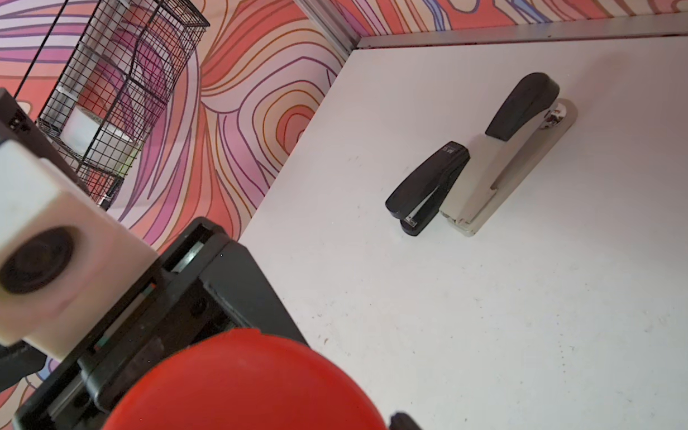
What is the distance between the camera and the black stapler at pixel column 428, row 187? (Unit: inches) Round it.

The black stapler at pixel column 428, row 187 sits about 18 inches away.

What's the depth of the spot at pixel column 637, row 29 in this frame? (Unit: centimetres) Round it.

45 centimetres or so.

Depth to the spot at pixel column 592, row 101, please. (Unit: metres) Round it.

The camera is 0.43 metres from the spot at pixel column 592, row 101.

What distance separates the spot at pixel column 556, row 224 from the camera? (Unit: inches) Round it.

The spot at pixel column 556, row 224 sits about 16 inches away.

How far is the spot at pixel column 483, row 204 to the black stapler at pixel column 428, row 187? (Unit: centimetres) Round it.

Around 5 centimetres.

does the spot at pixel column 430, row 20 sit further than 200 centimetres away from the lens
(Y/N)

N

